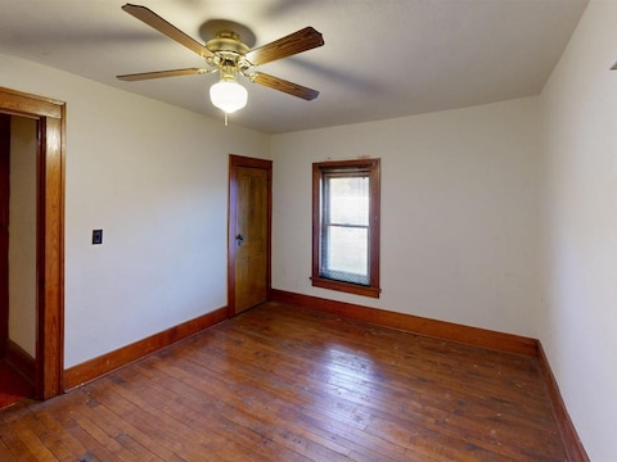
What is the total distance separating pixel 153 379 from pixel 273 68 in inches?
106

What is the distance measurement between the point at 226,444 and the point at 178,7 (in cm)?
250

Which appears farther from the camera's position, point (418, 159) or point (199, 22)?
point (418, 159)

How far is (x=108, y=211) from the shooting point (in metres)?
2.82

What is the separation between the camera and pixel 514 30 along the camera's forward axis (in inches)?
74.8

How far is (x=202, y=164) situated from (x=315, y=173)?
1.48 meters

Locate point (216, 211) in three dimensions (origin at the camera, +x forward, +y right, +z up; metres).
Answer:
(3.96, -1.12, 0.24)

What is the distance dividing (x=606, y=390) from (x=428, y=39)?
2.01 meters

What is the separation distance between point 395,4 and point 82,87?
2.44m

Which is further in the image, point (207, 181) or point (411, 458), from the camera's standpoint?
point (207, 181)

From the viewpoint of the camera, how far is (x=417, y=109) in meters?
3.49

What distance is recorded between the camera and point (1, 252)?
3020mm

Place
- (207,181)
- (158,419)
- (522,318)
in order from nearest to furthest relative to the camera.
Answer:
(158,419), (522,318), (207,181)

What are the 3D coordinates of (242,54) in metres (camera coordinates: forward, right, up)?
(1.86, -0.38, 1.00)

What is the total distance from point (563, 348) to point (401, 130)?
2.59 metres

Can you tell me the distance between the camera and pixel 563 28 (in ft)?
6.15

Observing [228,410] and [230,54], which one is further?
[228,410]

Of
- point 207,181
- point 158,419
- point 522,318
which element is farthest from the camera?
point 207,181

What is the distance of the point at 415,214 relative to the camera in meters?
3.75

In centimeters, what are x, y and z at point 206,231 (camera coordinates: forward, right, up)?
(384, -121, -1)

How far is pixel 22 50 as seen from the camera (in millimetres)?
2159

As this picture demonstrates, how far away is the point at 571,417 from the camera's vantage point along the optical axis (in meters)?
1.97

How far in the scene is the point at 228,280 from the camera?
4.14 meters
